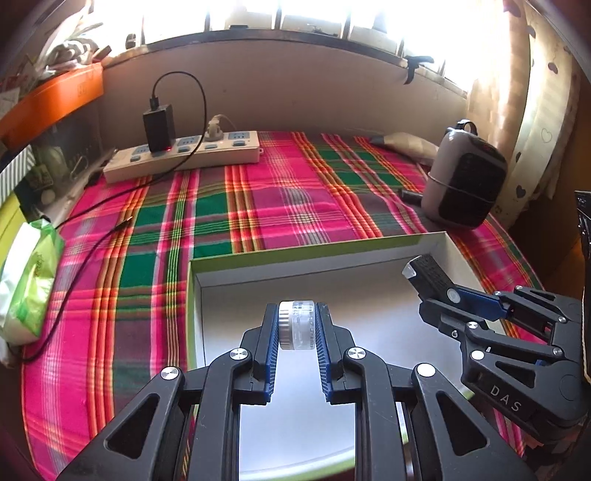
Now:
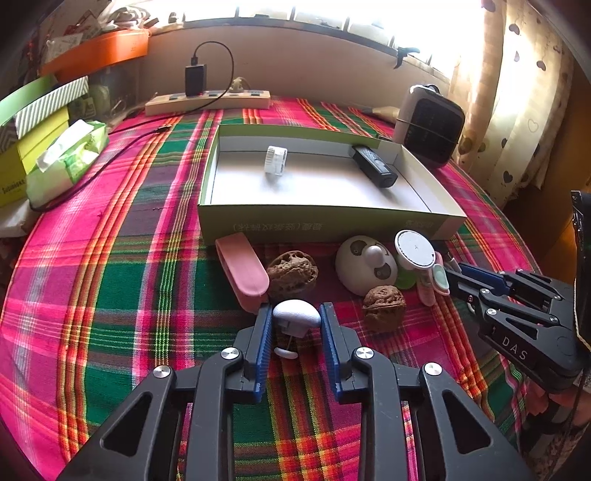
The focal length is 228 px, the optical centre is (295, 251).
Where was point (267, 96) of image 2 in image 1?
[255, 145]
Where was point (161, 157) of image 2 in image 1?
[125, 296]
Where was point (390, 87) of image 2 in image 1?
[401, 108]
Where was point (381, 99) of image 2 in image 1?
[390, 122]
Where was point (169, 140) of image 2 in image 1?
[131, 253]
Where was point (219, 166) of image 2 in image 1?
[205, 327]
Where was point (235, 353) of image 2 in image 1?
on the gripper
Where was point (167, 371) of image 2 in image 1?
on the gripper
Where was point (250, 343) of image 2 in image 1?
on the gripper
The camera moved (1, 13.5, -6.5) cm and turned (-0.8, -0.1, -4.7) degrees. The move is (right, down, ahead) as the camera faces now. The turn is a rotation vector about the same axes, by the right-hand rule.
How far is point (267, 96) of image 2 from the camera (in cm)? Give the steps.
Match in image 1: (255, 145)
Lens distortion: too large to triangulate
Estimated depth ≈ 35.8 cm
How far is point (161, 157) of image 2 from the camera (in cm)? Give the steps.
Match in image 1: (125, 296)
Lens distortion: too large to triangulate
Estimated depth ≈ 21.9 cm
